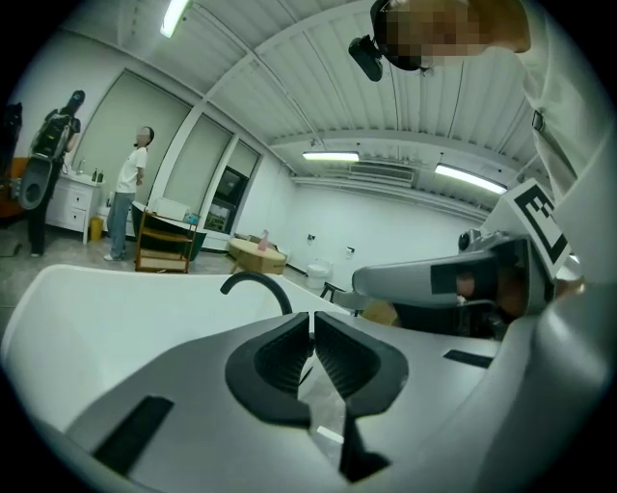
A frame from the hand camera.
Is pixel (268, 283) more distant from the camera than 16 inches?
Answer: No
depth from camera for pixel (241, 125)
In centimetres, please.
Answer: 214.5 centimetres
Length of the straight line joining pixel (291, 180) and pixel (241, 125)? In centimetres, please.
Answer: 205.3 centimetres
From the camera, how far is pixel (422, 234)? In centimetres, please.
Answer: 256.5 centimetres
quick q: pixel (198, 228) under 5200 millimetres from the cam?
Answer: Yes
